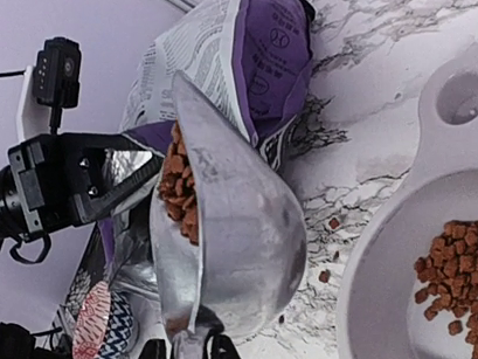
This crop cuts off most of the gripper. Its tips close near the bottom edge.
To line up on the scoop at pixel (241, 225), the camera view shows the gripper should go up.
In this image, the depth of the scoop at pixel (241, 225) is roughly 8.8 cm.
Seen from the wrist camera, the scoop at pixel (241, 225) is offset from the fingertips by 1.2 cm to the right.
